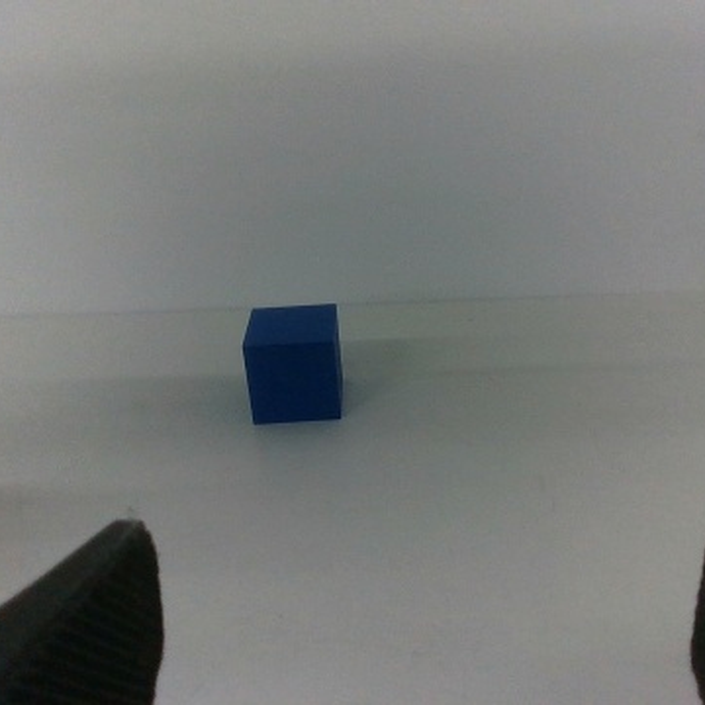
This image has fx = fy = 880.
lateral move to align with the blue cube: left: 6 cm
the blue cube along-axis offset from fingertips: 36 cm
